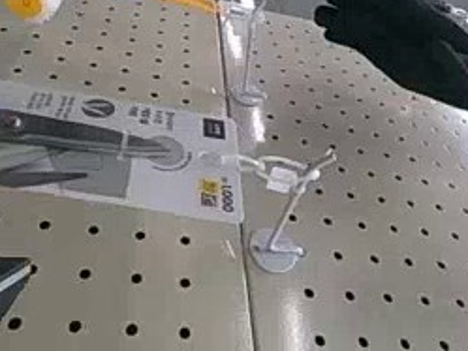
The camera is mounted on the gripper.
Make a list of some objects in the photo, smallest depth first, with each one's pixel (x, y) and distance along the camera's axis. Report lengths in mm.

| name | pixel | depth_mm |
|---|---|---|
| white pegboard hook | [273, 252] | 271 |
| white pegboard hook | [249, 94] | 402 |

